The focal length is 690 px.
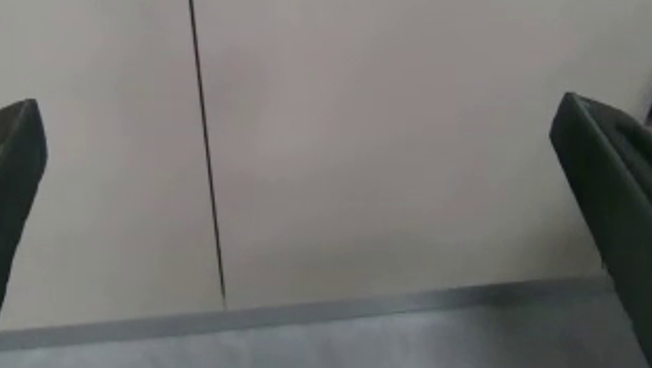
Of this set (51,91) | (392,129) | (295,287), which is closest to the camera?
(51,91)

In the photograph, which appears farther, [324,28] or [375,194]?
[375,194]

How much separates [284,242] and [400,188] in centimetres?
12.7

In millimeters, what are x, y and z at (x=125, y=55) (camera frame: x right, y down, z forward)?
(-155, -98, 511)

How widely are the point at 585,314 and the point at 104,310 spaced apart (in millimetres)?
583

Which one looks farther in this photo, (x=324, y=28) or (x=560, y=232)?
(x=560, y=232)

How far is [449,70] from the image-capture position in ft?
1.910

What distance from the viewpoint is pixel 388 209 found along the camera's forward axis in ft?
2.247

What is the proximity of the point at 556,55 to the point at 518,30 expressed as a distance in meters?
0.049

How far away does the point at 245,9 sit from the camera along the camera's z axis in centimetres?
50.6

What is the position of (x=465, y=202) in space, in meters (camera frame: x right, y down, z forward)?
(0.135, 0.018, 0.700)

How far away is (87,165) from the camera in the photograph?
576 mm

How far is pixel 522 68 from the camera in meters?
0.596

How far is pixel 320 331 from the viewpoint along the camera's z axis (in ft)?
2.825

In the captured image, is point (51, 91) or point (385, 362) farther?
point (385, 362)

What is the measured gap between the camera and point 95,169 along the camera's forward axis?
1.907 ft

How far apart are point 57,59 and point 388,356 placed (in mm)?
527

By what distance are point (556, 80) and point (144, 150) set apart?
0.360 metres

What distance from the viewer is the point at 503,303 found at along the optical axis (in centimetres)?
90.1

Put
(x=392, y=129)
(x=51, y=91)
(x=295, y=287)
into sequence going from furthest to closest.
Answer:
(x=295, y=287), (x=392, y=129), (x=51, y=91)

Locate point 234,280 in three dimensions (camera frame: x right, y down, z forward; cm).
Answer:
(-9.8, 10.1, 72.1)

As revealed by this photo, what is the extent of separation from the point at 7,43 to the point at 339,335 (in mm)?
535

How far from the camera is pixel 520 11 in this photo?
557 millimetres
